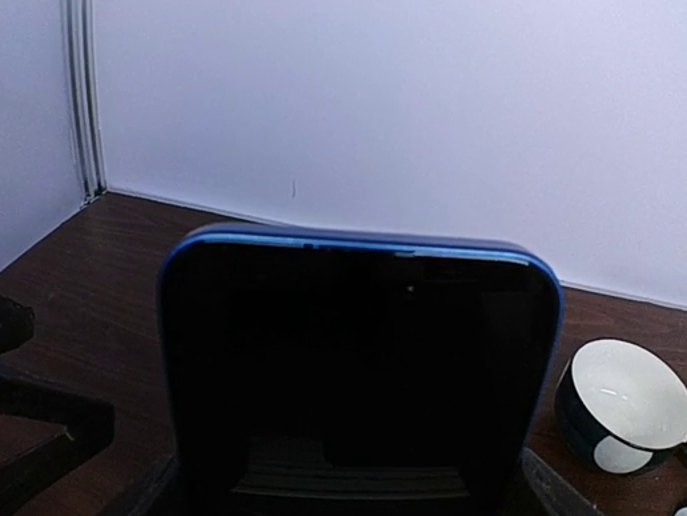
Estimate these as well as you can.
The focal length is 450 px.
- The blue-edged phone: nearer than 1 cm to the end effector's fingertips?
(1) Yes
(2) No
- (2) No
